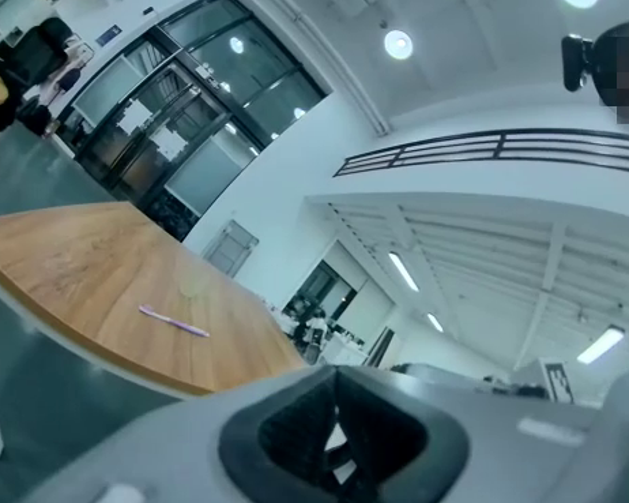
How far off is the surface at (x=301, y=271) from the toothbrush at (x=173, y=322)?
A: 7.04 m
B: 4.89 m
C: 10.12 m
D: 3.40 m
D: 3.40 m
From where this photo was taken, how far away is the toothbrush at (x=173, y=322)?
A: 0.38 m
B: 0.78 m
A: 0.38 m
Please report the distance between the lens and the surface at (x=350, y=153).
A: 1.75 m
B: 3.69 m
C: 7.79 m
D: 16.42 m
B: 3.69 m
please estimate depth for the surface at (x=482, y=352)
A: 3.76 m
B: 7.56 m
A: 3.76 m
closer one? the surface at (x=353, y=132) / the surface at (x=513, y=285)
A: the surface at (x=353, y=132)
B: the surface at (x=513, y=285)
B: the surface at (x=513, y=285)
